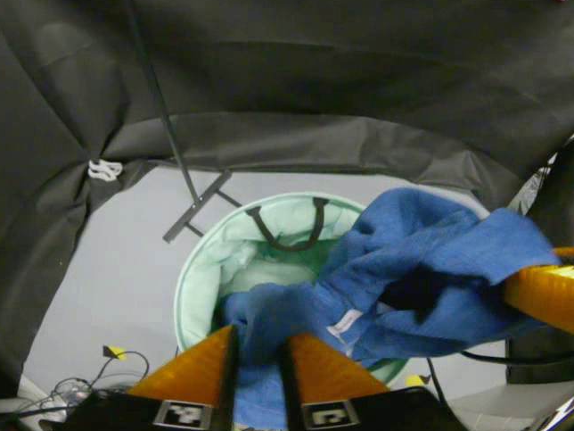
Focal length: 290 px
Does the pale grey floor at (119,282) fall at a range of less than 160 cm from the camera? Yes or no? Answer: Yes.
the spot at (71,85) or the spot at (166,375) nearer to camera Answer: The spot at (166,375).
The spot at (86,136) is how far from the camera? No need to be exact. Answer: 67 cm.
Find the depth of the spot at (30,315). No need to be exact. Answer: 62 cm.
